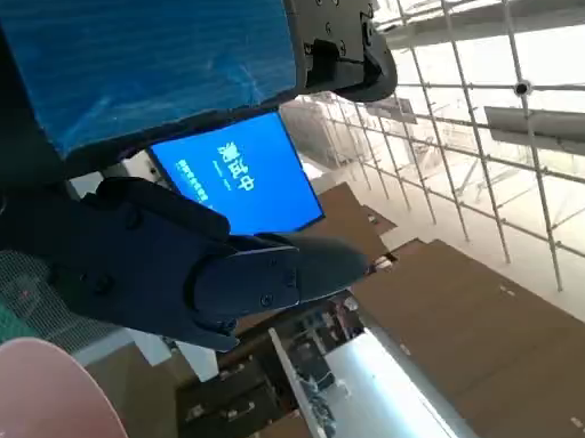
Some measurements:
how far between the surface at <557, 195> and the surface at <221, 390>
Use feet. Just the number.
9.1
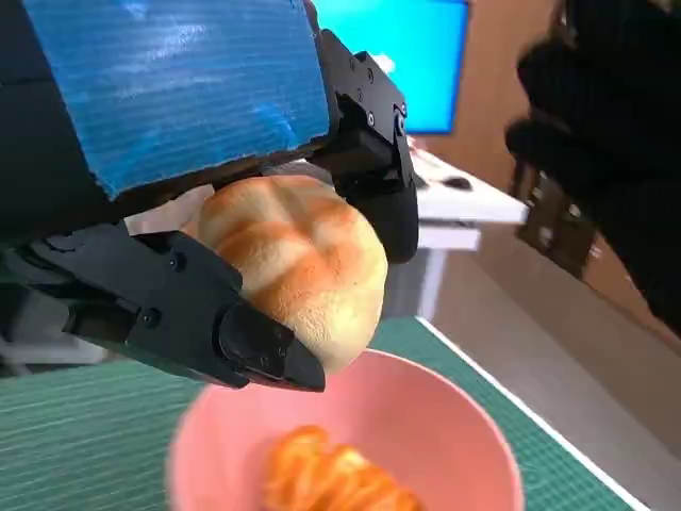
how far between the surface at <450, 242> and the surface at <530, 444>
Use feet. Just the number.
2.7
